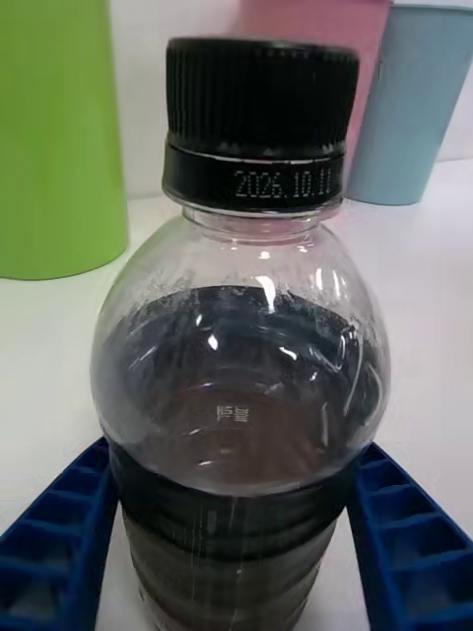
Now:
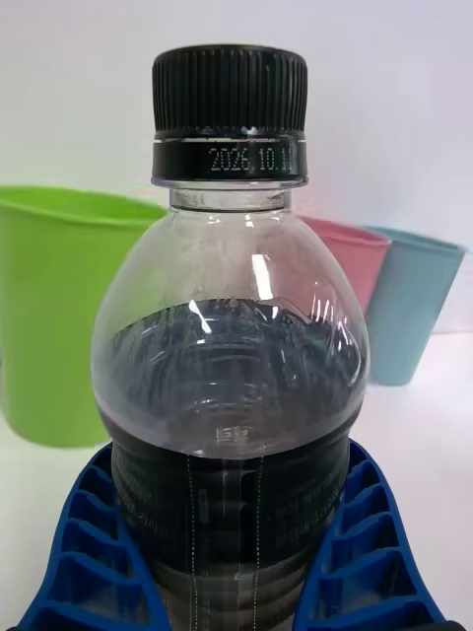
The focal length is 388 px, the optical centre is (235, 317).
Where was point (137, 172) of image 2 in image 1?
out of view
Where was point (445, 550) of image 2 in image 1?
[459, 326]
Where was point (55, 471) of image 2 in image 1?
[30, 298]
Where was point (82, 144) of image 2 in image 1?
out of view
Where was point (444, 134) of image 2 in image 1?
out of view
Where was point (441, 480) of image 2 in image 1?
[456, 274]
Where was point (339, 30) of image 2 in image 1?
out of view
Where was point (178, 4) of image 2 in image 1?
out of view
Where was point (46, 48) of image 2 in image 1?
out of view
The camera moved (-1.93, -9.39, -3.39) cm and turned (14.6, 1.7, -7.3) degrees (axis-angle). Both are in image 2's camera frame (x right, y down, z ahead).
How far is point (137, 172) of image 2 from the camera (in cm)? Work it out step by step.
In image 1: out of view, so can't triangulate
Estimated depth ≈ 45.0 cm
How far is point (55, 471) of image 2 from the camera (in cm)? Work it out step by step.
In image 1: (30, 298)
Lens distortion: small
With the camera's turn undone = (30, 298) rotated by (-14.6, -1.7, 7.3) degrees = (10, 370)
Parallax in y = 370 - 471 = -101 px
Pixels from centre = 370 - 317 = 53 px
Depth = (focal length × move down - pixels from centre × move ahead) / parallax = (388 × (-9.39) - 53 × (-3.39)) / (-101) = (-3643.32 - (-179.67)) / (-101) = -3463.65 / (-101) = 34.3 cm
